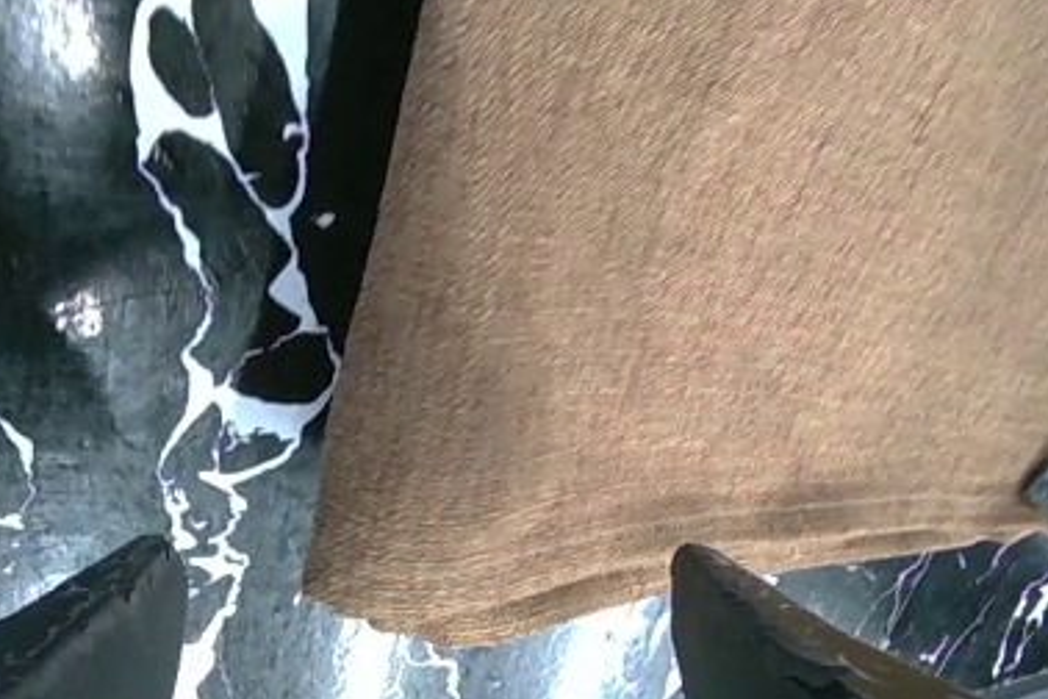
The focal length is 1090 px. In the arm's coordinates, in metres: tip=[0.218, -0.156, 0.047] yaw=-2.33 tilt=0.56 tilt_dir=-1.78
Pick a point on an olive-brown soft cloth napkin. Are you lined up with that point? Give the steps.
Olive-brown soft cloth napkin: pixel (860, 87)
Where the gripper would land: (404, 526)
Offset right in the image: about 0.095 m
Offset up in the image: about 0.046 m
Image right, in the arm's axes = (cos(yaw), sin(yaw)) = (cos(-2.33), sin(-2.33)) = (-0.688, -0.725)
Image up, in the arm's axes = (-sin(yaw), cos(yaw)) = (0.725, -0.688)
Move = offset right * image right + offset up * image up = 0.095 * (-0.688, -0.725) + 0.046 * (0.725, -0.688) = (-0.032, -0.101) m
New position = tip + move = (0.218, -0.156) + (-0.032, -0.101) = (0.186, -0.257) m
Length of the move = sqrt((-0.032)^2 + (-0.101)^2) = 0.106 m
Lined up (within 0.02 m)? 0.106 >= 0.02, so no
